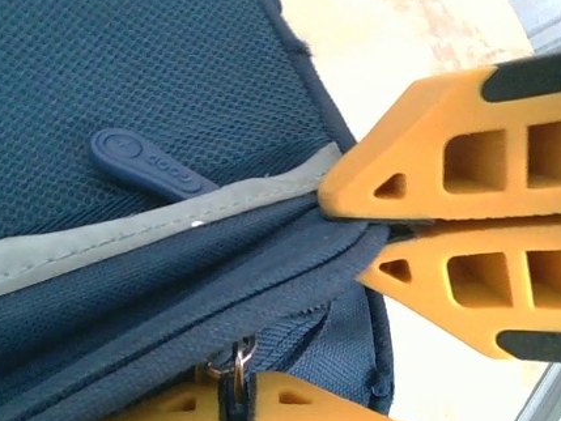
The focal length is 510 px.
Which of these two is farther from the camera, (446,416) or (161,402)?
(446,416)

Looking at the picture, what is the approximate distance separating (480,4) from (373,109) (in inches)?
9.67

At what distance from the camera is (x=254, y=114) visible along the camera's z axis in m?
0.108

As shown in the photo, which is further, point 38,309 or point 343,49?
point 343,49

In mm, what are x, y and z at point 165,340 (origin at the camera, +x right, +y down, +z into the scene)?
(-16, 19, 72)

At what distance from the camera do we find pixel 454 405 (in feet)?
1.095

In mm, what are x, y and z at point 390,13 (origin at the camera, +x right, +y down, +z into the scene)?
(86, -156, 418)

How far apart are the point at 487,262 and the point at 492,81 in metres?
0.031

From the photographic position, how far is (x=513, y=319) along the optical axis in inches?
3.43

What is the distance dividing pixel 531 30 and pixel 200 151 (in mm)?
650

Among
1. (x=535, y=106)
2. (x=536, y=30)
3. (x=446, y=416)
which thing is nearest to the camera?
(x=535, y=106)

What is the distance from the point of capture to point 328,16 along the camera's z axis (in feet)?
1.204

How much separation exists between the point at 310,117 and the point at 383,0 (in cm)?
34.6

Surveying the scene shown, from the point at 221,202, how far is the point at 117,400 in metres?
0.037

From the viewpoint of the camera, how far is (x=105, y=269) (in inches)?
3.22

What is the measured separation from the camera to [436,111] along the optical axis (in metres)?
0.078

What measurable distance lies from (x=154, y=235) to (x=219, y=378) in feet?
0.087

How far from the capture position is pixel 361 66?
1.229 ft

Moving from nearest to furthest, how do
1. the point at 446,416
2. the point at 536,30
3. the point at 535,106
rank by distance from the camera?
the point at 535,106
the point at 446,416
the point at 536,30

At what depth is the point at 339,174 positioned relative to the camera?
0.296 feet

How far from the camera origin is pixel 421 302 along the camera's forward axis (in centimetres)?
9.2

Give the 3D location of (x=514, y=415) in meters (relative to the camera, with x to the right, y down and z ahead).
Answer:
(0.163, 0.144, 0.373)

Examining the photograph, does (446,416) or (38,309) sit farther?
(446,416)
